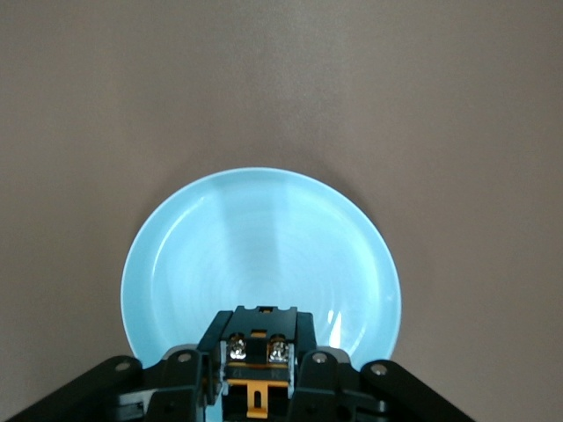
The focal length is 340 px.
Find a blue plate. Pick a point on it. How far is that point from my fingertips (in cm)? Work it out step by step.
Where the fingertips would meet: at (262, 343), depth: about 16.4 cm
Blue plate: at (251, 237), depth: about 23.4 cm
Forward = object depth - fingertip depth = 23.4 - 16.4 = 7.0 cm
Right of the fingertips: about -1.2 cm
Down from the fingertips: about -4.6 cm
Total distance = sqrt(forward^2 + right^2 + down^2) = sqrt(7.0^2 + (-1.2)^2 + (-4.6)^2) = 8.5 cm
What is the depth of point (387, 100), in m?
0.222
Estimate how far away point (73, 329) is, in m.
0.253
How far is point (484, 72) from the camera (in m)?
0.218
